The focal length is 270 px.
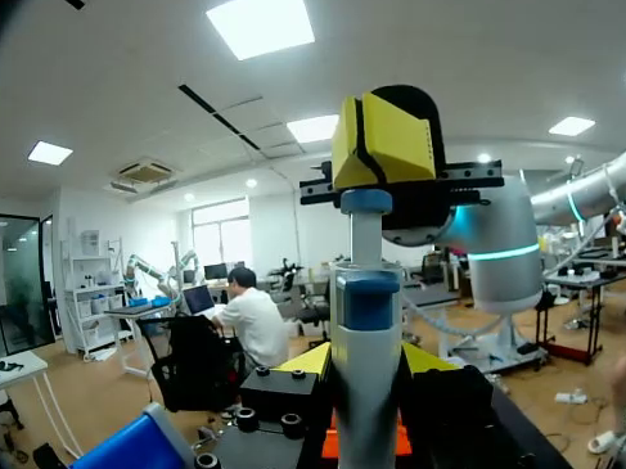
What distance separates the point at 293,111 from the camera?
105.83 inches

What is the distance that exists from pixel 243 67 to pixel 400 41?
4.019 feet

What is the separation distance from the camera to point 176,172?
393.7 cm

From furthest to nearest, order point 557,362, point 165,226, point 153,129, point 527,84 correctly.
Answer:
point 165,226
point 153,129
point 527,84
point 557,362

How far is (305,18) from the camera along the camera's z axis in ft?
4.329

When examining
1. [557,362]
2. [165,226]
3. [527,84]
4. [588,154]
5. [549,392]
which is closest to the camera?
[549,392]

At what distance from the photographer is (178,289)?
9.345 ft

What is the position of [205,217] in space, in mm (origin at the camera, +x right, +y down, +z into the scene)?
(-2580, -401, 6130)

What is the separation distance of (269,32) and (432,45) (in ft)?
4.054

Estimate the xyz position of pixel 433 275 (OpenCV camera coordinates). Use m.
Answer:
(2.158, 0.746, 4.533)

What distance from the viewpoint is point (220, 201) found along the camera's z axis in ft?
19.097

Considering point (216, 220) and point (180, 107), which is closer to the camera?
point (180, 107)

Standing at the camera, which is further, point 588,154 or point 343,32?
point 588,154

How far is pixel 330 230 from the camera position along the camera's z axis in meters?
5.398

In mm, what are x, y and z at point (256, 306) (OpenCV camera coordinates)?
(-396, 482, 1794)

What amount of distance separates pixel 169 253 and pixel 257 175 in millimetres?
2918

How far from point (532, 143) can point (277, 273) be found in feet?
15.804

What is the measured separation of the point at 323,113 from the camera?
279.9 cm

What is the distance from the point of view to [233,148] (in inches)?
135.24

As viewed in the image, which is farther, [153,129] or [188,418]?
[153,129]

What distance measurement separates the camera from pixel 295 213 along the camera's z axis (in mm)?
5583

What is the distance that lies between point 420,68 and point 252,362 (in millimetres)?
2715

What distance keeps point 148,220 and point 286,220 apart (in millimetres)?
3013
